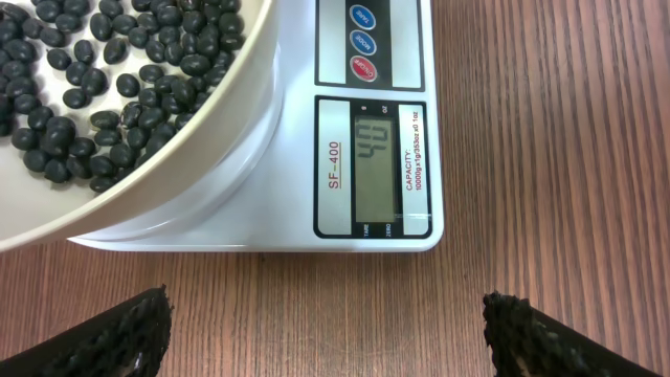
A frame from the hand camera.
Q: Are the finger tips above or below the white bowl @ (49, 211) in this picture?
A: Below
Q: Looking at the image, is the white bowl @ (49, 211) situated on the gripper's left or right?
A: Left
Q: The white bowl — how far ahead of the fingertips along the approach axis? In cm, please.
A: Approximately 4.1 cm
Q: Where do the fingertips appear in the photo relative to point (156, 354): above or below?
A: Above
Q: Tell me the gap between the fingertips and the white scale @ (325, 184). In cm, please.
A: Approximately 7.2 cm
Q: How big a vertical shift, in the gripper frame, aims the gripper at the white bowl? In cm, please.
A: Up 0.8 cm
